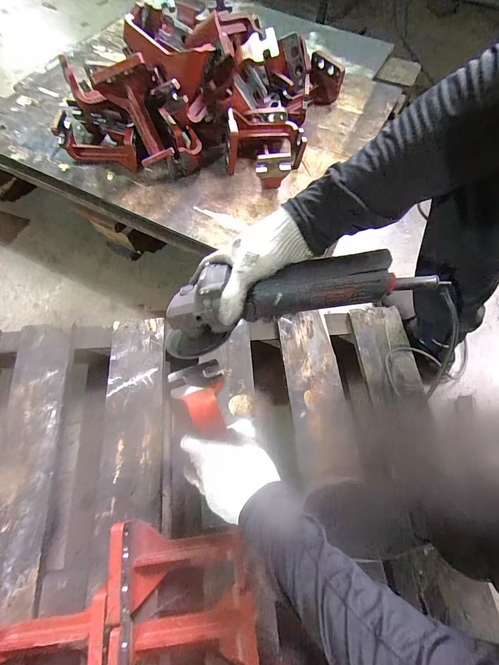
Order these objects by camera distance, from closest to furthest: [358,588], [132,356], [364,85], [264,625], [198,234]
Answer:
[358,588], [264,625], [132,356], [198,234], [364,85]

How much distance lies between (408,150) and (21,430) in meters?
0.676

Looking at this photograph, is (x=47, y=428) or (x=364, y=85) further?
(x=364, y=85)

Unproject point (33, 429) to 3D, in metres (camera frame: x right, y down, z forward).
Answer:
(-0.366, 0.164, 0.546)

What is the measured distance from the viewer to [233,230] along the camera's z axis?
67.4 cm

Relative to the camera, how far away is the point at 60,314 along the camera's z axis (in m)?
0.771

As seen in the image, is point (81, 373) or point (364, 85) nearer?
point (81, 373)

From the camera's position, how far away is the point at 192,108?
0.675 m

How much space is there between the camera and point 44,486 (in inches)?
20.21

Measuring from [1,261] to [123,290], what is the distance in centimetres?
35.1

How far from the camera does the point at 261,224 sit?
35.1 cm

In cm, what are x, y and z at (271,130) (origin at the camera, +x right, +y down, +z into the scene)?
(4.9, -45.2, 72.1)

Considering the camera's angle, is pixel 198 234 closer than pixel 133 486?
No

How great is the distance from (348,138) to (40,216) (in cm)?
85.0

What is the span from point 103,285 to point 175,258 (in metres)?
0.191

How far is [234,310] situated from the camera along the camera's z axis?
353 mm

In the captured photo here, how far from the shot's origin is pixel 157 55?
0.630m

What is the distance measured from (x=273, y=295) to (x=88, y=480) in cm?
51.0

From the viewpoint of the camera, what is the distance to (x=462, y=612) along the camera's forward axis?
1.473 feet

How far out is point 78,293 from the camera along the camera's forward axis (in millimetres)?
801

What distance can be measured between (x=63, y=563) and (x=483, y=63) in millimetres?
843

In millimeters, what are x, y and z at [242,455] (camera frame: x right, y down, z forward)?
(-9, 148, 386)

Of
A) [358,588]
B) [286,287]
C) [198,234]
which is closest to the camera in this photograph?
[358,588]
